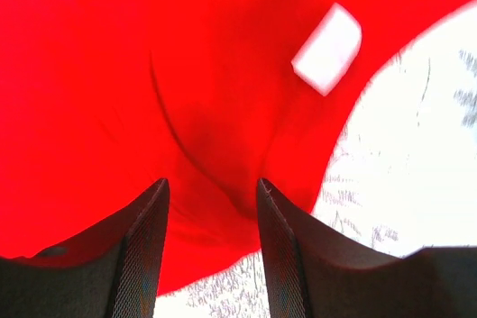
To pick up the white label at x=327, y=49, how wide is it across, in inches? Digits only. 0.8
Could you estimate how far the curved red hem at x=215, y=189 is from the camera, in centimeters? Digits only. 16.9
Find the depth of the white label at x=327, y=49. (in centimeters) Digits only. 13.4
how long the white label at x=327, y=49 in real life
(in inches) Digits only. 1.1
